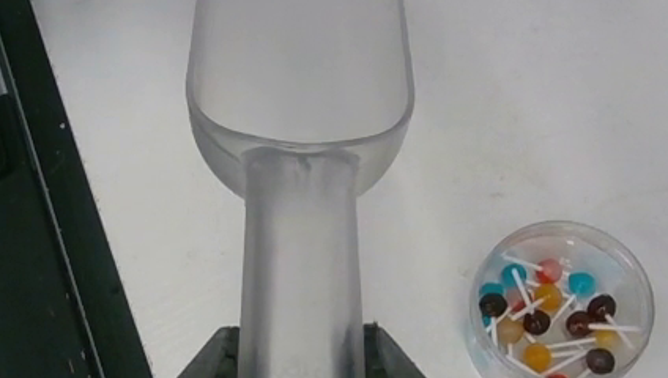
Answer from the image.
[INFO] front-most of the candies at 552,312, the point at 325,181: point at 325,181
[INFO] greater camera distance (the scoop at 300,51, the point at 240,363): scoop at 300,51
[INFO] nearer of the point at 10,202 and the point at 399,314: point at 399,314
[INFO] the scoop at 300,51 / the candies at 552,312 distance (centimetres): 25
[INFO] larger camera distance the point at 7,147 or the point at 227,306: point at 7,147
